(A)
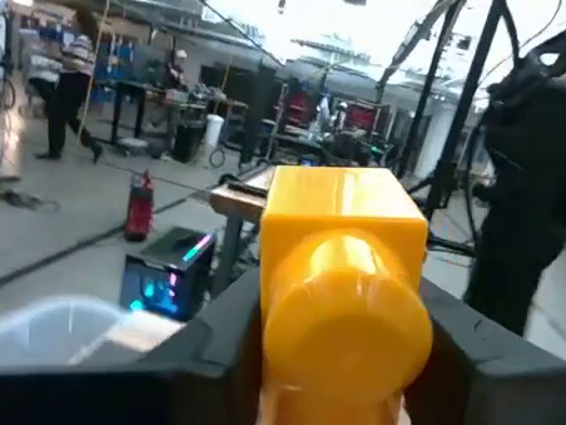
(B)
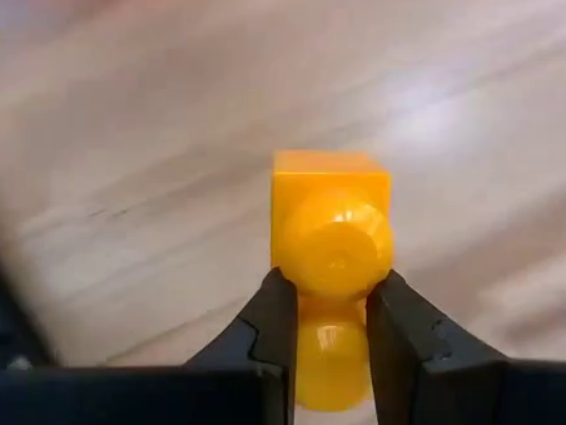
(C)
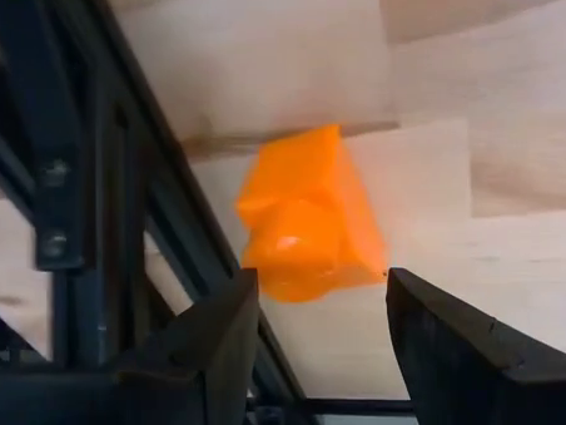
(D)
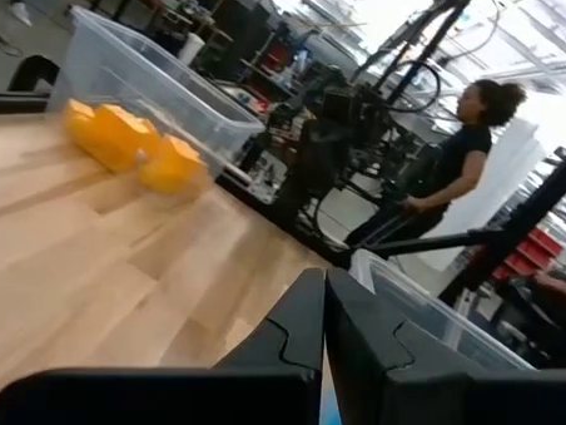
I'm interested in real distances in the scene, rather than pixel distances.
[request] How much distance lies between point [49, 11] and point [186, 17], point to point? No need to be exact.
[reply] 5ft
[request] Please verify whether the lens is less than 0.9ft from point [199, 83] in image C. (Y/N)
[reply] Y
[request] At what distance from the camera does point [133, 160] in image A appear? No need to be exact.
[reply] 17ft
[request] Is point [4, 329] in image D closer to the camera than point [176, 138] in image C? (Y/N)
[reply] N
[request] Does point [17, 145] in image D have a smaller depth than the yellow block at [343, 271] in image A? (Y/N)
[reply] N
